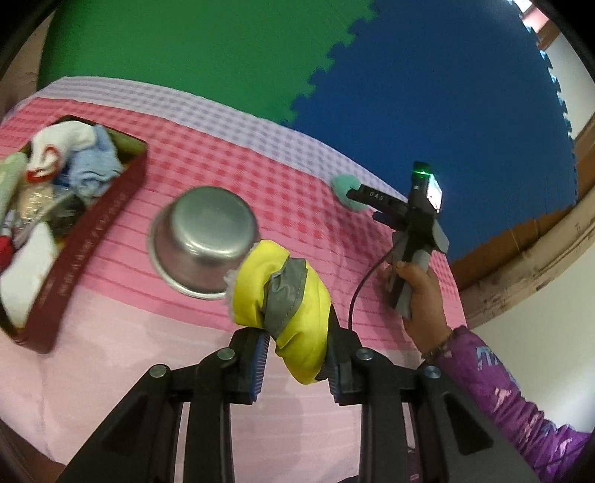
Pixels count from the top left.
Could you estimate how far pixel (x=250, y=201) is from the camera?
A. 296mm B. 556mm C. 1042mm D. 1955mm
A.
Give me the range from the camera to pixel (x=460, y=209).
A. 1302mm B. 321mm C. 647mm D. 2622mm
C.
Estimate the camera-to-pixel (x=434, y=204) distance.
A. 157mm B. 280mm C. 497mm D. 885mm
B.
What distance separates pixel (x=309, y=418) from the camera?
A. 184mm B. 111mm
A.
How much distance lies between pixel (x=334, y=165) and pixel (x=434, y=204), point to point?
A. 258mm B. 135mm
A.
